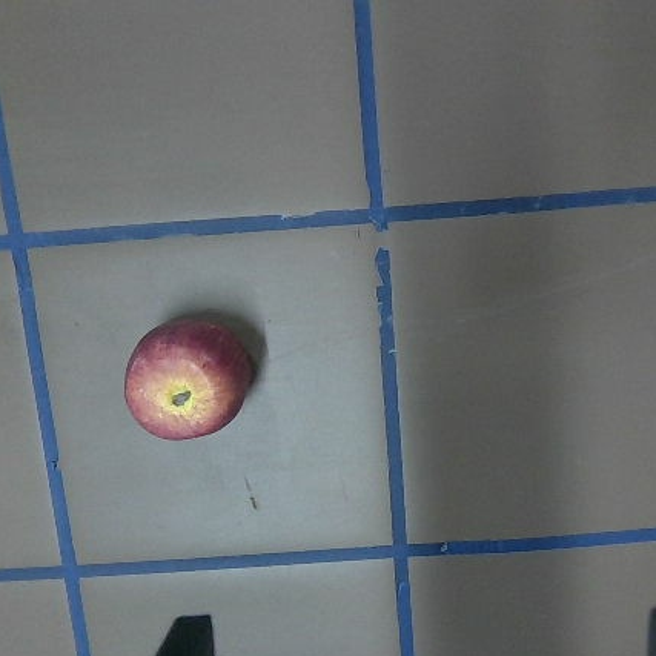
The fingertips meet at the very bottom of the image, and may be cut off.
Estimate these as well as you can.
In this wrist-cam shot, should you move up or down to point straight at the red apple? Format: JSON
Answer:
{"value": "up"}
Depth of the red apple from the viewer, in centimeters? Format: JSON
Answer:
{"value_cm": 42.2}
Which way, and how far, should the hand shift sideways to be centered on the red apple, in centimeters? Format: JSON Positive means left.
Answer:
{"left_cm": 12.3}
